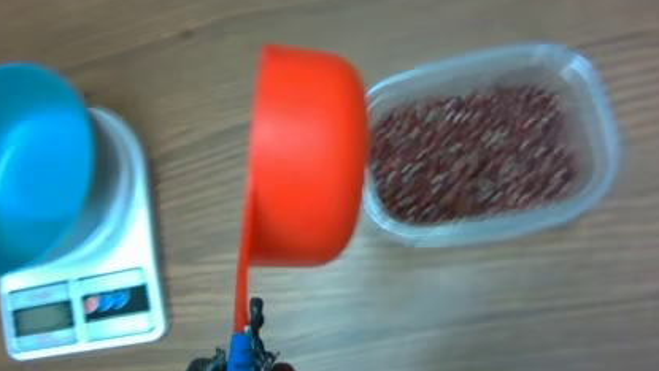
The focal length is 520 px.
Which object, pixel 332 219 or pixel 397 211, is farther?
pixel 397 211

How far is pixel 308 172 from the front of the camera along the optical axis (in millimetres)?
115

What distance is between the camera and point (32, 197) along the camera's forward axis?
425mm

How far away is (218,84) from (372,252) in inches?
7.99

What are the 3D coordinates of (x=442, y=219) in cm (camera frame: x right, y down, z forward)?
(7.5, 2.3, 36.4)

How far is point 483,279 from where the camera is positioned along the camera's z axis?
39.8 centimetres

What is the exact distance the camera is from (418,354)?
0.39 metres

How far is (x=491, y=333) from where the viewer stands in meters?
0.39

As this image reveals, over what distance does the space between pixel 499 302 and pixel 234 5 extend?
340 millimetres

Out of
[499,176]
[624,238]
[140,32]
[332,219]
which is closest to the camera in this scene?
[332,219]

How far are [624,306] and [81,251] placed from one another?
1.345 ft

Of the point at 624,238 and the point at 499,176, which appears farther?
the point at 624,238

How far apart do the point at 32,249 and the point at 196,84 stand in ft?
0.67

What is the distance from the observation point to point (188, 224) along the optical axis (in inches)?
17.28

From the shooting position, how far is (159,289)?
1.352ft

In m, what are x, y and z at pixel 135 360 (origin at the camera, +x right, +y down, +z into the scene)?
(-0.166, 0.151, 0.421)

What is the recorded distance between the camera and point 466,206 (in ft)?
1.19

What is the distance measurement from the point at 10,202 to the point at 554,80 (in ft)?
1.46

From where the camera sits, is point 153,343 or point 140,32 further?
point 140,32

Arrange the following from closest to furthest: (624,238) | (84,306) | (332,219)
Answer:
1. (332,219)
2. (624,238)
3. (84,306)

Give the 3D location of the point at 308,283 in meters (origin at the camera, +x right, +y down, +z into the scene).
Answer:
(-0.018, 0.078, 0.414)

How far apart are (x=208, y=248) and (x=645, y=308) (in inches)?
12.70

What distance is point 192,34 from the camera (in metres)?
0.48
